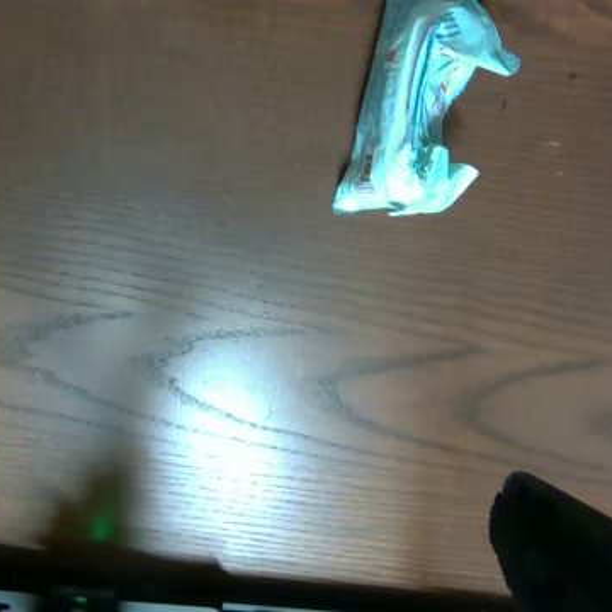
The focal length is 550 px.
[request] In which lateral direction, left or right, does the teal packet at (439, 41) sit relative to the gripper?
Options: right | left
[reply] right
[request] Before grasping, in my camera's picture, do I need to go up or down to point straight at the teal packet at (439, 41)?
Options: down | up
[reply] up
